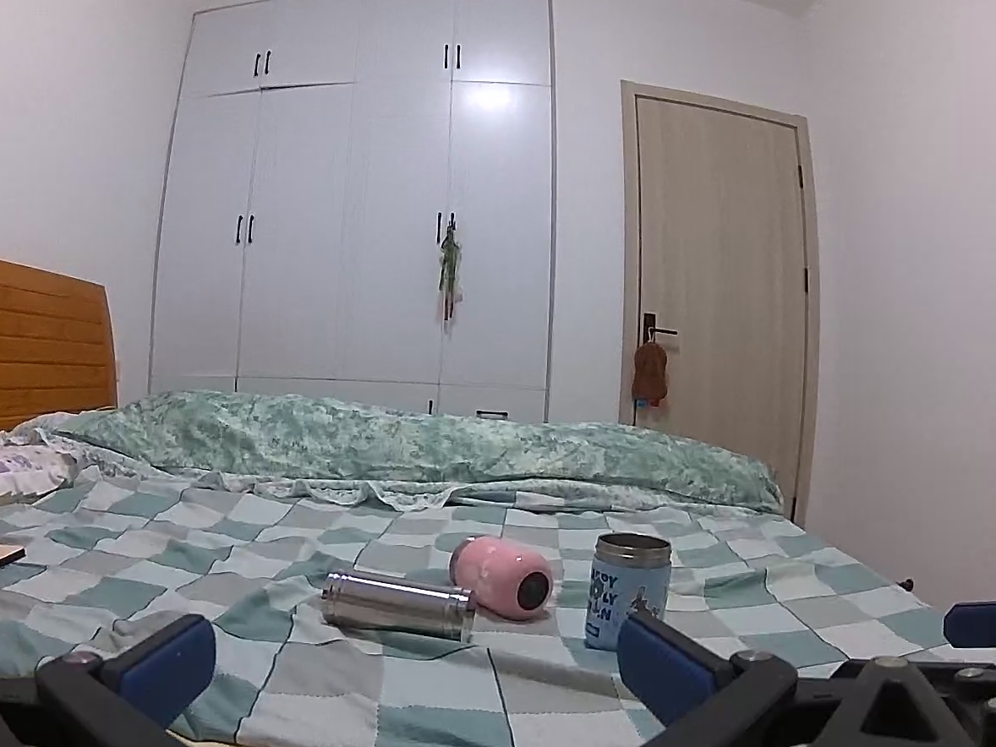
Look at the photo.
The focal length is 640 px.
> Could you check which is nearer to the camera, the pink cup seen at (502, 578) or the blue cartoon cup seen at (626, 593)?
the blue cartoon cup
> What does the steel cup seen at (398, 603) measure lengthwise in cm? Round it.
16 centimeters
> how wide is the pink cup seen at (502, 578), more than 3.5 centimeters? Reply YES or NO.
YES
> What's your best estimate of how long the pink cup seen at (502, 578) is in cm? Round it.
13 centimeters
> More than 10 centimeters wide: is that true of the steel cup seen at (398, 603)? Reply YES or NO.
NO
